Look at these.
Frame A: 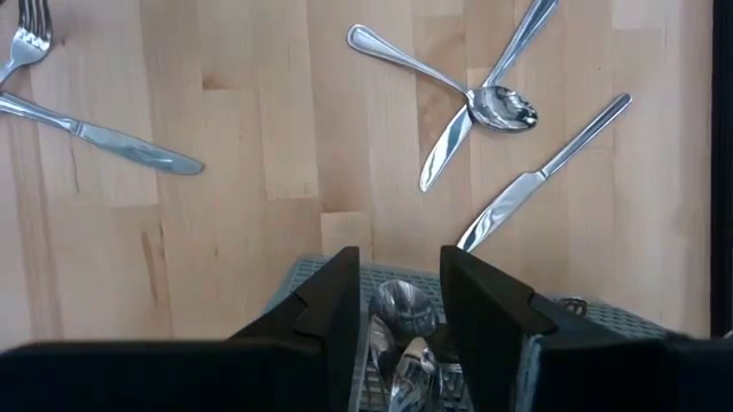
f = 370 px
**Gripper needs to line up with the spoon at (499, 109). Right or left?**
right

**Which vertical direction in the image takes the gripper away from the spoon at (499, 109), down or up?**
down

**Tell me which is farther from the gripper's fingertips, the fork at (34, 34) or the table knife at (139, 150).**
fork

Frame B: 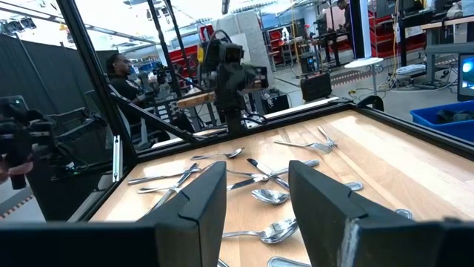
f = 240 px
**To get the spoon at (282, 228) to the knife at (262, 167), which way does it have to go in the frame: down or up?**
up

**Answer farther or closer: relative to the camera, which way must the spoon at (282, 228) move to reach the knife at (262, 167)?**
farther

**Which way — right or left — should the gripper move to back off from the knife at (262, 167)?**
left

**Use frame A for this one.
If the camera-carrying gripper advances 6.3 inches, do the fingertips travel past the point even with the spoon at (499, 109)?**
nope

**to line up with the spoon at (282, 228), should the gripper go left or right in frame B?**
right

